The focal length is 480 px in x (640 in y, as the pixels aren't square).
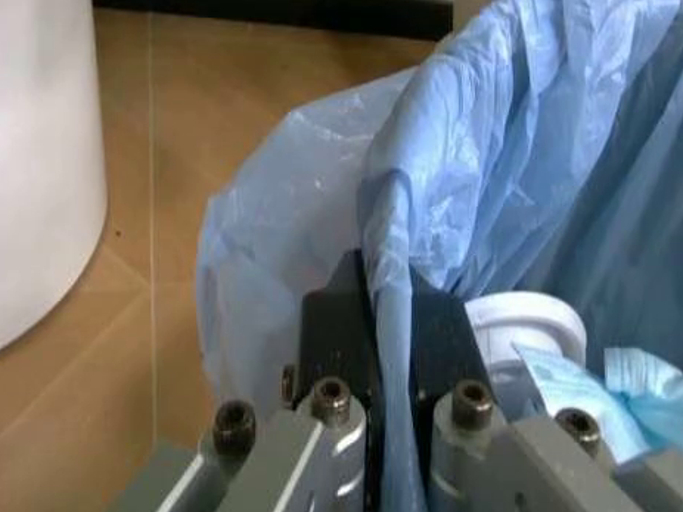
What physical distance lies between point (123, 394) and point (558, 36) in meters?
0.41

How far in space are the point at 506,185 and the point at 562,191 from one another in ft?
0.08

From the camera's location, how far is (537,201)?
7.15 inches

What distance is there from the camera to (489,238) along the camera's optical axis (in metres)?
0.19

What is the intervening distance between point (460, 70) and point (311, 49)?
2.448ft

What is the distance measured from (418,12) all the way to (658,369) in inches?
31.75

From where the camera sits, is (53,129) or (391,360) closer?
(391,360)

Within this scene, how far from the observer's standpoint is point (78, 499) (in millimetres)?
368

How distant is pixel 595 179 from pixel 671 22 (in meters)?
0.05

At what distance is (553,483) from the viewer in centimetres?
6.8

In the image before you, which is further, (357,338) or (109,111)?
(109,111)

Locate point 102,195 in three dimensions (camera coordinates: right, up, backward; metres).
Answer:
(-0.254, 0.048, -0.502)

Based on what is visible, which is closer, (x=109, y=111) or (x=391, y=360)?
(x=391, y=360)

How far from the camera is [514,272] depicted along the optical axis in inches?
7.96

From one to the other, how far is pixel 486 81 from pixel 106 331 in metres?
0.42

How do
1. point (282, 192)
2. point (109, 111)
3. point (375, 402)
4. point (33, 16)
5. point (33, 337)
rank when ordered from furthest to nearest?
point (109, 111) → point (33, 337) → point (33, 16) → point (282, 192) → point (375, 402)

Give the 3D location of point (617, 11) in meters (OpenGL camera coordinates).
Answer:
(0.086, 0.057, -0.151)

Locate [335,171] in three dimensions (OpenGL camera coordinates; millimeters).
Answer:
(-2, 21, -164)

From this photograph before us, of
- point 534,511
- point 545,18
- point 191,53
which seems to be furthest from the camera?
point 191,53

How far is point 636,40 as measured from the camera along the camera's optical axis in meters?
0.16

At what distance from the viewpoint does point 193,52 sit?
74.3 cm

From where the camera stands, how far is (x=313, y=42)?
33.36 inches

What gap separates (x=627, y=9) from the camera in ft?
0.50
